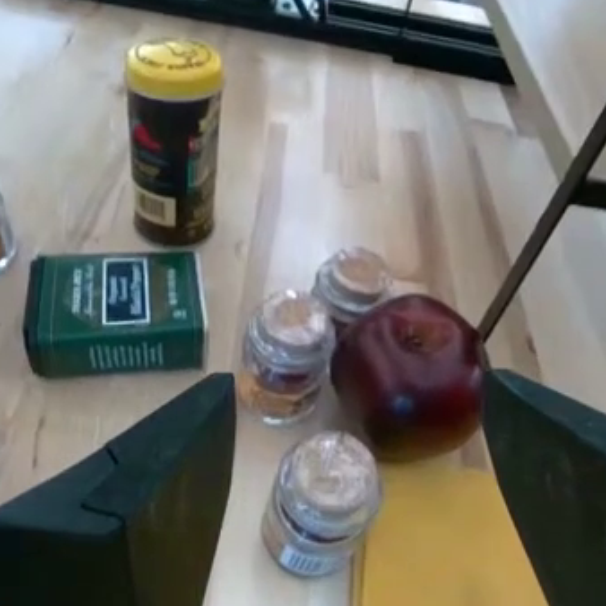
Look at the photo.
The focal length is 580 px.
Question: Of the right or left border of the picture, which does the red apple sit away from?
Answer: left

Question: Between saying the red apple is on the photo's right and saying it is on the photo's left, which is accurate, the second or the first?
Answer: the first

Question: If you stood in front of the camera, facing it, which way, left or right, would you turn your head to look straight at the green tin at (113,312)?
Answer: right

